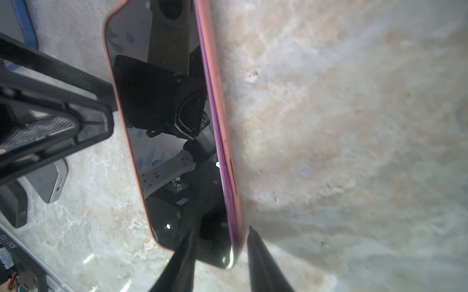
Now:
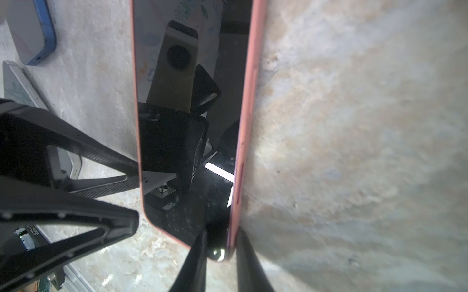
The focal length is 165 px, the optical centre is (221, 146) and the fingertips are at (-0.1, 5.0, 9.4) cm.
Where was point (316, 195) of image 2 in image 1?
[293, 189]
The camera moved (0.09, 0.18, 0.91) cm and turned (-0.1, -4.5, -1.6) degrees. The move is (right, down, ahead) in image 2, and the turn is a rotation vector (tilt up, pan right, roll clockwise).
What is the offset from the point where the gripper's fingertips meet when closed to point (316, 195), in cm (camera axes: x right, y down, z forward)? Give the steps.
In image 1: (293, 189)
Lens distortion: small
With the camera's turn undone = (293, 189) rotated by (0.1, 4.5, 1.6) degrees = (308, 193)
Shift in x = 308 - 316 = -8 px, too small to triangulate
Depth by eye ≈ 7.6 cm
Right of the camera ≈ 4.4 cm
Down from the camera ≈ 2.1 cm
From the fingertips = (right, down, depth) - fingertips = (4.4, 2.1, 7.6) - (-0.1, 5.0, 9.4) = (4.5, -2.9, -1.8) cm
If I closed now, would that point be between the fingertips? no
